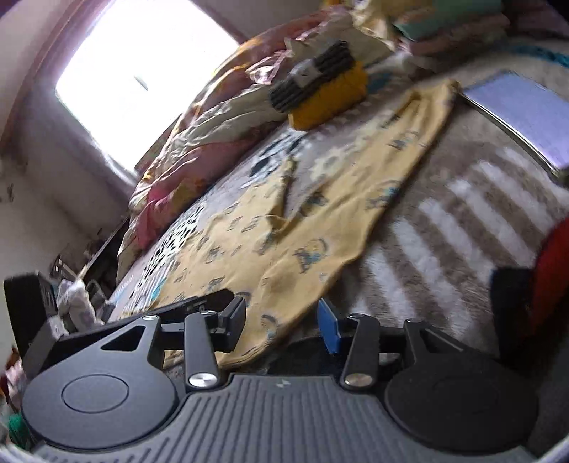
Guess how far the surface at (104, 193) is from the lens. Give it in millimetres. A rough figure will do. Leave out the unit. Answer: 1871
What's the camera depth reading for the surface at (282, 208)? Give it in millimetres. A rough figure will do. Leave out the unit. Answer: 308
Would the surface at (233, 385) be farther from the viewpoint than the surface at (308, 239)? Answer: No
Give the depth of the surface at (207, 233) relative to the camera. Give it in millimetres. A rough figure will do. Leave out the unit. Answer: 459
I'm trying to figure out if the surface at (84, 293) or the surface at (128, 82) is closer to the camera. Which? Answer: surface at (84, 293)
